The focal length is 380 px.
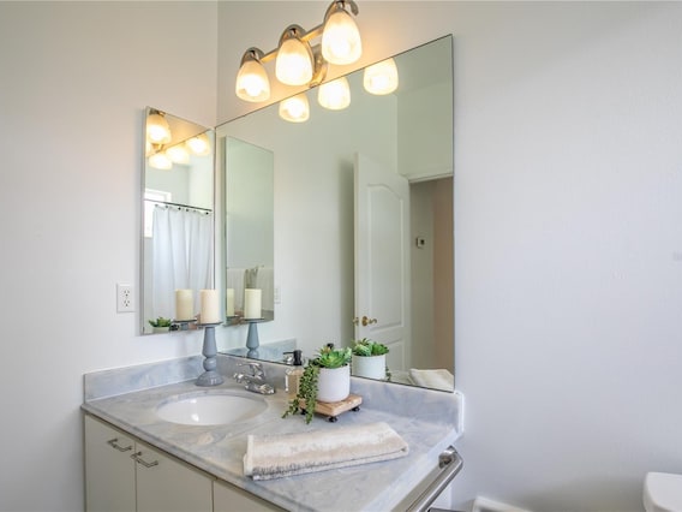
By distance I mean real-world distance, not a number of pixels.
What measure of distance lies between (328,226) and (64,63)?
1.09 m

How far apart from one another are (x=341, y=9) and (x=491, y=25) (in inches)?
18.5

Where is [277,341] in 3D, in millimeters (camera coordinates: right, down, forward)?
(-265, 360, 1589)

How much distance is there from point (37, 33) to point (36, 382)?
116cm

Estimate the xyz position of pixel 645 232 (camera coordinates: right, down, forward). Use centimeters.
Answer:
(66, -5, 85)

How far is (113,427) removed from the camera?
46.6 inches

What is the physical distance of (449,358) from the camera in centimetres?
111

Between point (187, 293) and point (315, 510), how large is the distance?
1.11 m

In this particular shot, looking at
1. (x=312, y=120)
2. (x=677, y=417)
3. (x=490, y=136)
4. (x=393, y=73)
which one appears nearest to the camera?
(x=677, y=417)

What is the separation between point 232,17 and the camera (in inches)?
68.3

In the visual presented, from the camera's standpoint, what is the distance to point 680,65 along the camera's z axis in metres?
0.82

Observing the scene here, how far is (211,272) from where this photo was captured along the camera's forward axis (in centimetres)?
173

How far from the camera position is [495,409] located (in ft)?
3.36

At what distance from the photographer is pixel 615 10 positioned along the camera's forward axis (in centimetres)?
89

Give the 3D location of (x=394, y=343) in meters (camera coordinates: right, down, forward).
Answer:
(0.18, 0.29, 1.26)

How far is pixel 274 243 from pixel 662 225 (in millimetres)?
1254

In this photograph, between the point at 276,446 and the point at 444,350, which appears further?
the point at 444,350

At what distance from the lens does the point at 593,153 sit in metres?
0.91

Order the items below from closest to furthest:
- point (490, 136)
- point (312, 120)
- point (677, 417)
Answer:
1. point (677, 417)
2. point (490, 136)
3. point (312, 120)

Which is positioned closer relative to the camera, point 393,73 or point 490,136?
point 490,136

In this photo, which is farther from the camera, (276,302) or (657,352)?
(276,302)

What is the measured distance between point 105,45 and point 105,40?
18 mm

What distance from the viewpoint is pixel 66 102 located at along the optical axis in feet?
4.29
